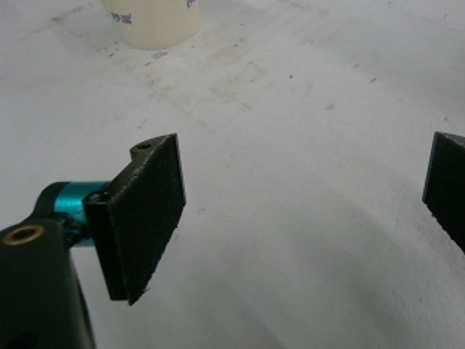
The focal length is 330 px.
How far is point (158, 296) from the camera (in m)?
0.109
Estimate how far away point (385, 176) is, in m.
0.134
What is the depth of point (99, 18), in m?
0.227
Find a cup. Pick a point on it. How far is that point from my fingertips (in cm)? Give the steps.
Where the fingertips would meet: pixel (303, 188), depth ≈ 11.2 cm
Cup: pixel (154, 15), depth ≈ 18.4 cm
Forward = object depth - fingertip depth = 18.4 - 11.2 = 7.2 cm
Right of the fingertips ≈ -7.9 cm
Down from the fingertips ≈ -9.4 cm
Straight-line distance = sqrt(forward^2 + right^2 + down^2) = sqrt(7.2^2 + (-7.9)^2 + (-9.4)^2) = 14.2 cm
